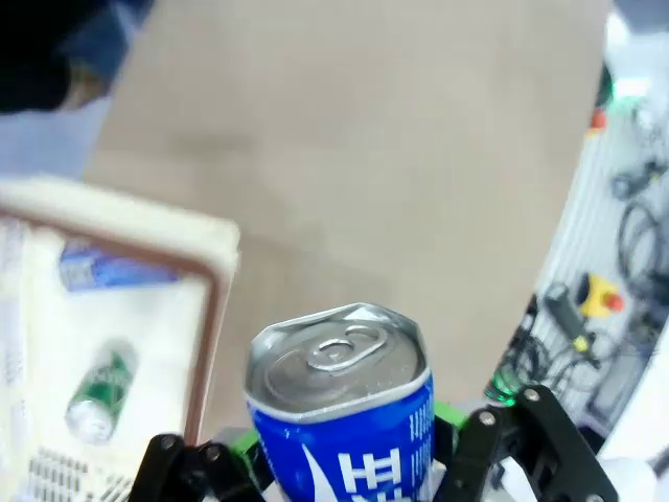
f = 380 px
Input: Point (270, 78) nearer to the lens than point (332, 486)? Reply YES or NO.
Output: NO
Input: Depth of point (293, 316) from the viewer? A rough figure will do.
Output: Roughly 0.43 m from the viewpoint.
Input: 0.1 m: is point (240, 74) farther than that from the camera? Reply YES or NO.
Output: YES
